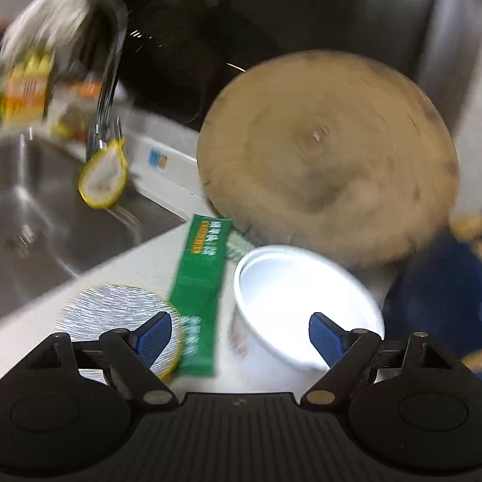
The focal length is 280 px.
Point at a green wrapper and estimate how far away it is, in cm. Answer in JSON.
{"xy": [199, 278], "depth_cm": 29.8}
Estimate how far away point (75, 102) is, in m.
0.601
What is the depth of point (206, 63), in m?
0.392
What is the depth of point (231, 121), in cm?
40.7
